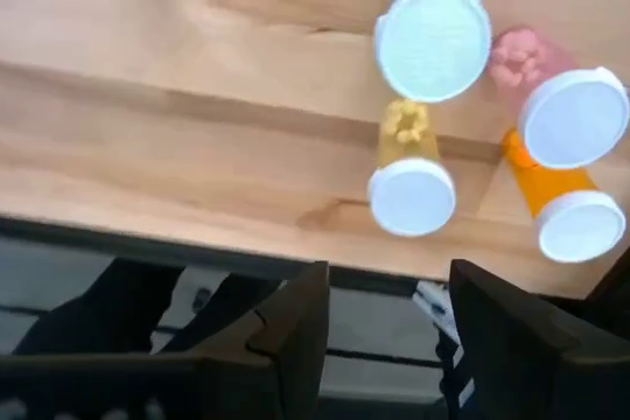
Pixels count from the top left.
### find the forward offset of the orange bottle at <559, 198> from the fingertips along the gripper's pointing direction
1.9 centimetres

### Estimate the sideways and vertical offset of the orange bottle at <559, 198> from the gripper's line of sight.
Right 5.3 centimetres / up 1.6 centimetres

